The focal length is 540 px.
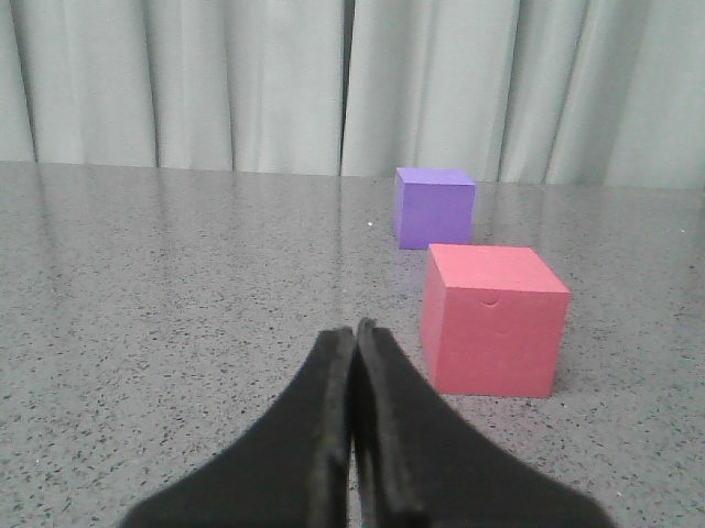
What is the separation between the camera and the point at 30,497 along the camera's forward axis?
0.20 m

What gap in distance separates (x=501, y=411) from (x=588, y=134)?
56.3 cm

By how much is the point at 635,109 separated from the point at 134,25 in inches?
25.20

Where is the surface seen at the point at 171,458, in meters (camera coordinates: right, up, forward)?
(-0.076, -0.091, 0.228)

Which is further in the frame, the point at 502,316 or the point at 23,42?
the point at 23,42

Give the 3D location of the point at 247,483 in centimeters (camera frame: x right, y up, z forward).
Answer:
(-1.2, -2.8, 6.3)

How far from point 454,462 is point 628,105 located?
30.00 inches

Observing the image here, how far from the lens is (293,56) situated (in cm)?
67.1

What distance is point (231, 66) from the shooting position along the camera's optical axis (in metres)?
0.68

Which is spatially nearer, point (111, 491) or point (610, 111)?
point (111, 491)

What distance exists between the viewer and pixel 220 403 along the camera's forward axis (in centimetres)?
26.2

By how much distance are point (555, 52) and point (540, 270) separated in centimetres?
48.8

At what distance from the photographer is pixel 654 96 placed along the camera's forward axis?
2.328 feet

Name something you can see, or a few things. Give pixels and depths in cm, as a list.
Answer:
- purple cube [435,208]: 46.1 cm
- pink-red cube [492,319]: 26.3 cm

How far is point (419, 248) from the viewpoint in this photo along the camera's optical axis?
1.553 feet

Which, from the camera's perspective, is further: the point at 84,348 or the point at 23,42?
the point at 23,42

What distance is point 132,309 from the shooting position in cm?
34.8

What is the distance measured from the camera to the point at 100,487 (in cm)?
21.1
